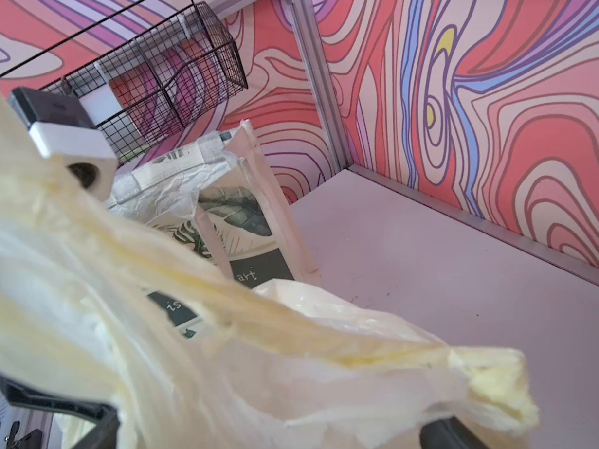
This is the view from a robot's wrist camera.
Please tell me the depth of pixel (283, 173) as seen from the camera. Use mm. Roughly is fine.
roughly 776 mm
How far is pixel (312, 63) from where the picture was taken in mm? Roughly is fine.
roughly 700 mm
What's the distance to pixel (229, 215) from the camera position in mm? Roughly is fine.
roughly 362 mm
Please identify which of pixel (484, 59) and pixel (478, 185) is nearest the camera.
pixel (484, 59)
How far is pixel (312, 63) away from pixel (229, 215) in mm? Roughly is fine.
roughly 466 mm
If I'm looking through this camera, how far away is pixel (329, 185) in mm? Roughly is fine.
roughly 744 mm
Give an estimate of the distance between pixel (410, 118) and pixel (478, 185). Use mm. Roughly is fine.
roughly 151 mm
